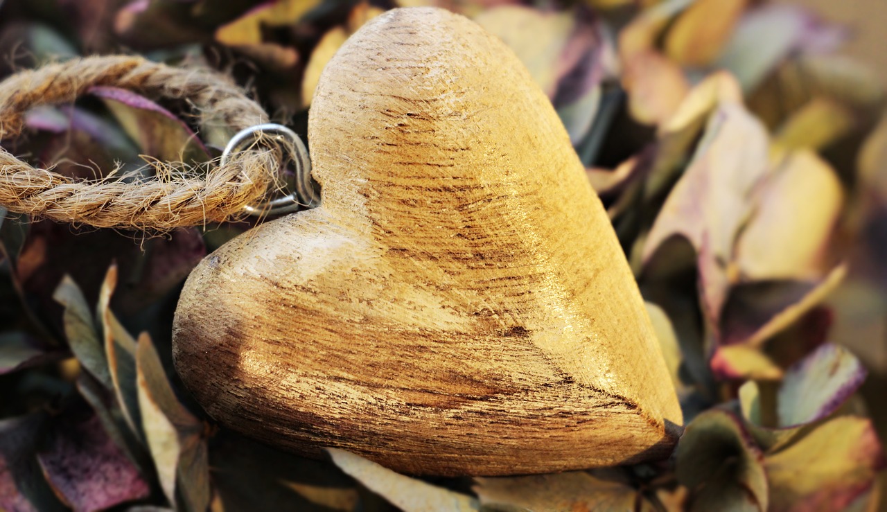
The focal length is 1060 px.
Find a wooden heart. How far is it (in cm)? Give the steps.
Location: (433, 281)
Edge pixels: (312, 104), (582, 466)
Apparent size = sqrt((582 - 312)^2 + (466 - 104)^2) = 452 px
Real size: about 5.2 cm
Depth = focal length * real size / apparent size = 1060 * 5.2 / 452 = 12.2 cm
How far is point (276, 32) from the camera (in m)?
0.164
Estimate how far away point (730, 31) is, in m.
0.188
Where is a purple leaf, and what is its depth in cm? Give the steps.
Location: (152, 126)
Edge pixels: (92, 87), (205, 161)
Apparent size = sqrt((205 - 92)^2 + (161 - 87)^2) = 135 px
Real size: about 1.8 cm
Depth = focal length * real size / apparent size = 1060 * 1.8 / 135 = 14.1 cm
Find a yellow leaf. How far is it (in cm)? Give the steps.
Location: (792, 221)
Edge pixels: (767, 278), (819, 157)
Apparent size = sqrt((819 - 767)^2 + (278 - 157)^2) = 132 px
Real size: about 2.2 cm
Depth = focal length * real size / apparent size = 1060 * 2.2 / 132 = 17.7 cm
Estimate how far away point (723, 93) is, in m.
0.166
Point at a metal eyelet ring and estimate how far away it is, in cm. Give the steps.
Location: (297, 160)
Edge pixels: (252, 126), (304, 207)
Apparent size = sqrt((304 - 252)^2 + (207 - 126)^2) = 96 px
Real size: about 1.2 cm
Depth = focal length * real size / apparent size = 1060 * 1.2 / 96 = 13.2 cm
